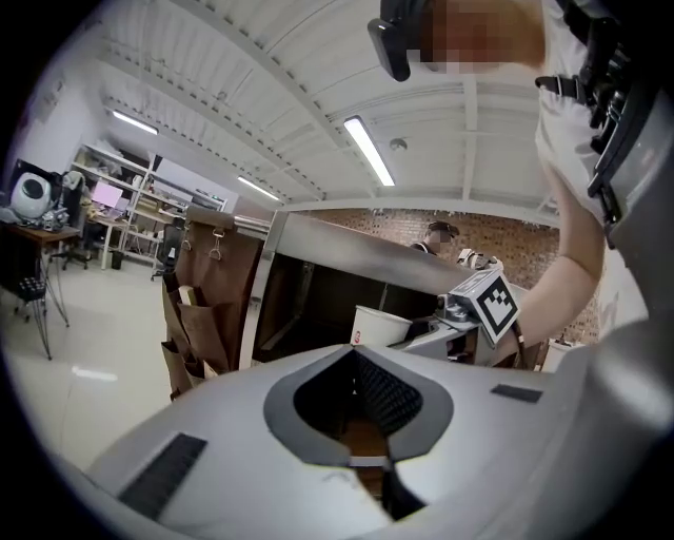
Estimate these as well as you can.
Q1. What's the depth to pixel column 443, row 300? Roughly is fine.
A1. Around 8in

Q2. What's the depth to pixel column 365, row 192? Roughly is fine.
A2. Around 100in

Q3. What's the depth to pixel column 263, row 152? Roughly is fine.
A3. Around 79in

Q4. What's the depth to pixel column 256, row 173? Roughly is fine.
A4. Around 103in

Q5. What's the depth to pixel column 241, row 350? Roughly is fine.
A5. Around 10in

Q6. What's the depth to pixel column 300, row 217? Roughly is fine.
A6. Around 10in

